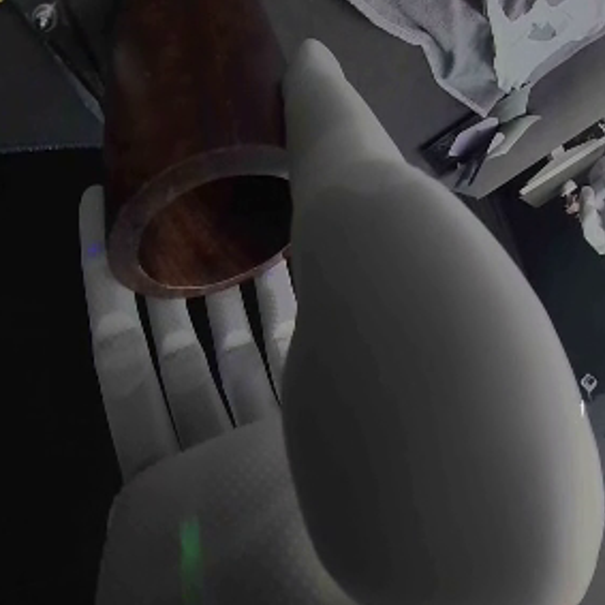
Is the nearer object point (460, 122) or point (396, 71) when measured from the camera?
point (396, 71)

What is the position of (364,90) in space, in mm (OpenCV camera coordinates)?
(53, -153, 228)

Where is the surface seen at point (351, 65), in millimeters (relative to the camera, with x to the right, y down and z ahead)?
(35, -151, 195)

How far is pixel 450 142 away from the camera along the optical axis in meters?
0.344

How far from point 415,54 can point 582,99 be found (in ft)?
1.399

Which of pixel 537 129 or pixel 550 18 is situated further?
pixel 537 129

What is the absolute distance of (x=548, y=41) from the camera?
0.591 ft

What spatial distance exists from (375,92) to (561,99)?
0.376m

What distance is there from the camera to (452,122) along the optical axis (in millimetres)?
306

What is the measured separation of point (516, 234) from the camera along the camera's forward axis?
2177 millimetres

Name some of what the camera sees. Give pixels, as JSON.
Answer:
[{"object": "cup", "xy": [193, 140]}]

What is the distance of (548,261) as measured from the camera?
76.58 inches

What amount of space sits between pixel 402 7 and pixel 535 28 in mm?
165

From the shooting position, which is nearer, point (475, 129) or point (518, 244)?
point (475, 129)

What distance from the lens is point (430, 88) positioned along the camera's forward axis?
0.240m

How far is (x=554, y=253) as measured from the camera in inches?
73.72

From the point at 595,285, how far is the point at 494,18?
2.711 meters

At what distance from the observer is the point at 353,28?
163 mm
